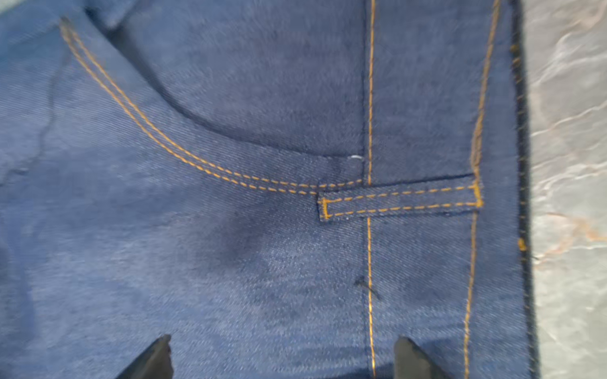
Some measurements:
The scene depth at pixel 243,69 is 11.3 cm.
Pixel 493,314 lies at roughly 11.8 cm from the camera.
Between pixel 283,277 and pixel 456,74, the object deeper in the scene is pixel 283,277.
The scene depth at pixel 45,47 is 12.0 cm.
In camera coordinates, pixel 78,160 has a depth of 12.3 cm.
Pixel 255,234 sits 12.4 cm from the camera.
